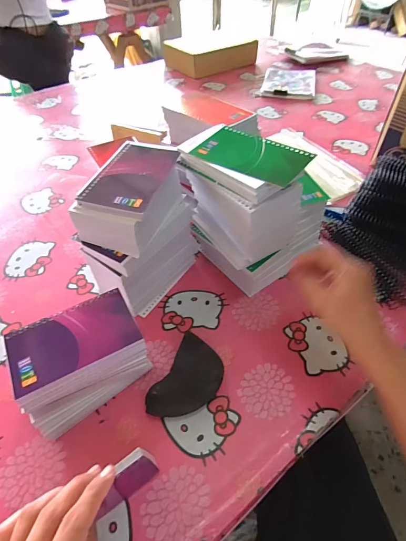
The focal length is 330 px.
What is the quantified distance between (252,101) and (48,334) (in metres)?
0.881

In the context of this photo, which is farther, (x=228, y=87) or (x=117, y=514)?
(x=228, y=87)

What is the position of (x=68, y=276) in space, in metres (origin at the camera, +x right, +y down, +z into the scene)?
(-0.212, 0.010, 0.511)

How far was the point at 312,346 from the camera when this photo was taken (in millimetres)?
425

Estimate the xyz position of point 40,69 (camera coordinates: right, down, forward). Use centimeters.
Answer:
(-77.7, -96.5, 155.6)

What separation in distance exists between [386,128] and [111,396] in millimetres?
689

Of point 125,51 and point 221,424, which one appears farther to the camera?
point 125,51

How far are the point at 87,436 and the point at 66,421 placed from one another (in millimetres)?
28

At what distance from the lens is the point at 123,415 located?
374mm

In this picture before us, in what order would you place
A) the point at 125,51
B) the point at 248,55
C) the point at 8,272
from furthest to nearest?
1. the point at 125,51
2. the point at 248,55
3. the point at 8,272

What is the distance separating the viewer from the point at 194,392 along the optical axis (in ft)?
1.190

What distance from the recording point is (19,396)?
0.310m

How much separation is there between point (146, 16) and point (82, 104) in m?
1.302

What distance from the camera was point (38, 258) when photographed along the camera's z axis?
0.540 meters

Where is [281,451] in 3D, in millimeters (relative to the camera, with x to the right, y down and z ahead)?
(84, 194, 346)

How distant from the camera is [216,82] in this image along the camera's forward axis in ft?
3.515

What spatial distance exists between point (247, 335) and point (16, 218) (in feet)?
1.570

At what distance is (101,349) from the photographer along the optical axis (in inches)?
13.37

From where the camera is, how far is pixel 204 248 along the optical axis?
0.541 m

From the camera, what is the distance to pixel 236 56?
112.2 cm

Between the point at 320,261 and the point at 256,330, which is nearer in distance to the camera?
the point at 320,261

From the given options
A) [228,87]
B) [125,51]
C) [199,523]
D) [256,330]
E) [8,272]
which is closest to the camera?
[199,523]

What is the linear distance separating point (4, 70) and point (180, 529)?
195.9cm
